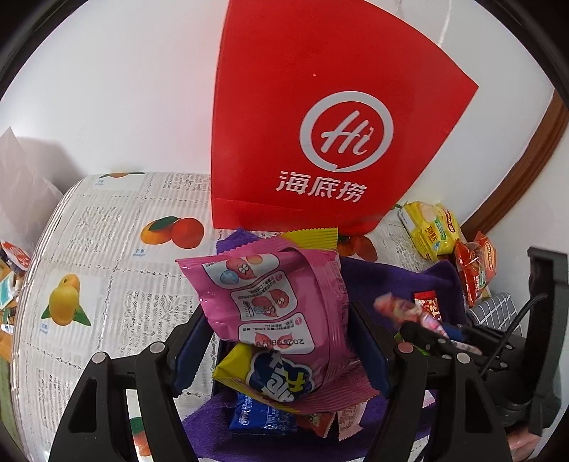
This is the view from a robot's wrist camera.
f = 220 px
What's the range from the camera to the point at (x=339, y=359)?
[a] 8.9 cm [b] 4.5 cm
a
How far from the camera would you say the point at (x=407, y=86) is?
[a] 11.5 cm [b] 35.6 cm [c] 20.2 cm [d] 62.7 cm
a
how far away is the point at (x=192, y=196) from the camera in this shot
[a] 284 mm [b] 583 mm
a
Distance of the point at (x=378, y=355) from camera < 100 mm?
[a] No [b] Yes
b
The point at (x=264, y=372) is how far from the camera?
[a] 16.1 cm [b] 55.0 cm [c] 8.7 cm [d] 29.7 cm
c
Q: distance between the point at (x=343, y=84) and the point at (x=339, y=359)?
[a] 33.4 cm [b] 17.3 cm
b
